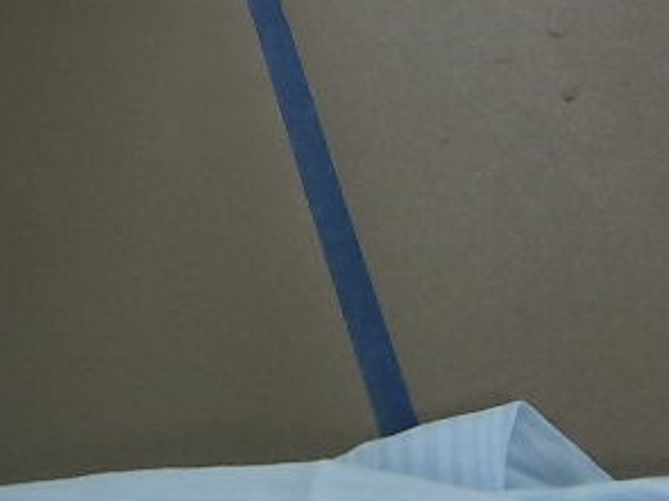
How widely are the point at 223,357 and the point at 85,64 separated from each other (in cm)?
10.4

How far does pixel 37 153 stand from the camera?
30.6cm

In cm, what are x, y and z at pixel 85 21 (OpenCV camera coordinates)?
(-7.9, -7.3, 32.2)

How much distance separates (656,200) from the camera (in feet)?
0.965

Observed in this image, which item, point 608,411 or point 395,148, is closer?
point 608,411

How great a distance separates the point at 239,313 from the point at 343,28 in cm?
9.5

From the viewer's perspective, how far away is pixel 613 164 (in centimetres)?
29.8

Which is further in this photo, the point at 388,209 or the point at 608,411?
the point at 388,209

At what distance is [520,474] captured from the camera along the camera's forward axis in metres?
0.268

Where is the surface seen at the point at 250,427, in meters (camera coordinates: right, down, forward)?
(-0.022, 0.045, 0.275)

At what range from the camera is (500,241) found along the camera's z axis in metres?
0.292

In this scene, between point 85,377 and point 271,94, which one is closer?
point 85,377

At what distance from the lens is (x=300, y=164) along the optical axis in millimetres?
302

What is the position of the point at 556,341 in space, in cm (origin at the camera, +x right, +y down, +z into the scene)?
(5.6, 2.3, 28.1)

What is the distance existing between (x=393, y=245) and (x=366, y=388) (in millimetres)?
40

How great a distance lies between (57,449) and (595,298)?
0.478 feet

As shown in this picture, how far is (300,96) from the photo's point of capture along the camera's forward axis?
0.309m

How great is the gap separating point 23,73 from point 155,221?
68 mm

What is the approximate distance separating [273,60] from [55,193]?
77 millimetres

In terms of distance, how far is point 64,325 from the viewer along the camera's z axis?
0.287 metres

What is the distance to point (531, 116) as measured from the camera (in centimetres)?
30.4
